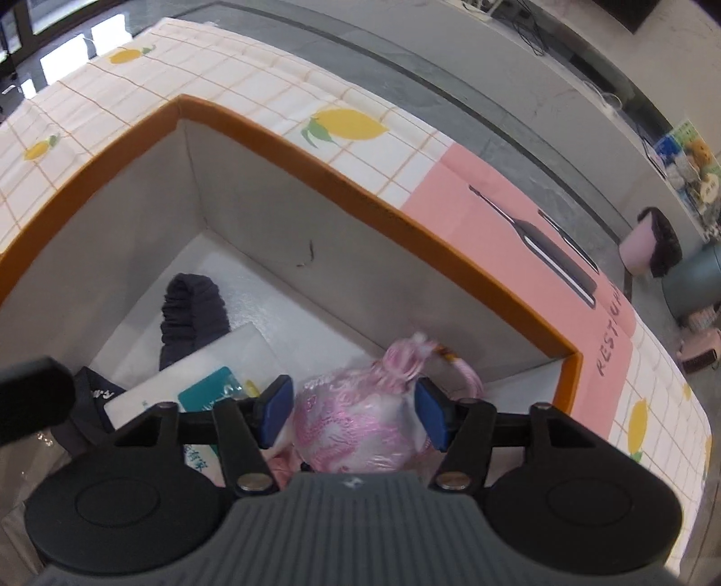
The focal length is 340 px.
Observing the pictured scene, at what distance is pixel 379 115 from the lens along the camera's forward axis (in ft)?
0.95

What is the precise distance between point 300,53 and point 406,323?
4.070 feet

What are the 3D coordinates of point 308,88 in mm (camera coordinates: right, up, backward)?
(-47, 214, -283)

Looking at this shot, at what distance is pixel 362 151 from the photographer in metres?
0.27

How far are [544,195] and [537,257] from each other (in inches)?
35.16

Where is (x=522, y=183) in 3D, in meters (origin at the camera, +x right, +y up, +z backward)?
(0.545, 0.396, -0.958)

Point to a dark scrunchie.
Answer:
[191, 310]

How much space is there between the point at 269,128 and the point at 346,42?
47.72 inches

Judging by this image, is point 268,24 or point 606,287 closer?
point 606,287

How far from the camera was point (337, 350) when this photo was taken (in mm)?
200

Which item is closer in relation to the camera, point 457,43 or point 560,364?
point 560,364

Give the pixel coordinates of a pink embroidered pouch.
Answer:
(360,423)

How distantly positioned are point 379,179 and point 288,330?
14.4cm

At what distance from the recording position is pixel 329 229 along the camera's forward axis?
14.6 cm

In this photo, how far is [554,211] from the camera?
951mm

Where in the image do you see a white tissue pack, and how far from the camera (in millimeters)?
(212, 382), 150 millimeters

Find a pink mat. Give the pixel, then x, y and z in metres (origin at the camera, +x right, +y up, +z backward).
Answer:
(517, 235), at (0.147, 0.063, -0.278)

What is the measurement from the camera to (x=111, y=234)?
0.393ft

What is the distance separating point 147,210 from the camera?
13.4cm

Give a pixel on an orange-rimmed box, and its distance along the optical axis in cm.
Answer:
(325, 177), 12.3 cm

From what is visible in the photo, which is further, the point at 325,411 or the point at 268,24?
the point at 268,24

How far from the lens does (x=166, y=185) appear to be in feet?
0.45
